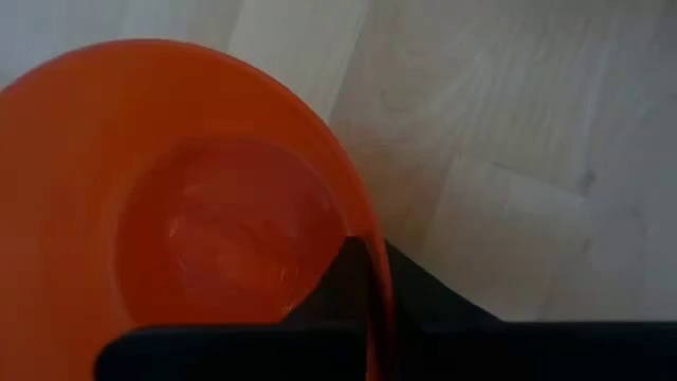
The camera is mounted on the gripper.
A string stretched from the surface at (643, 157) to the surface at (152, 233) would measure 16.8 centimeters.
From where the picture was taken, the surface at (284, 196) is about 11.8 centimeters away.
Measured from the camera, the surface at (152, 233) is 12.8 centimeters away.
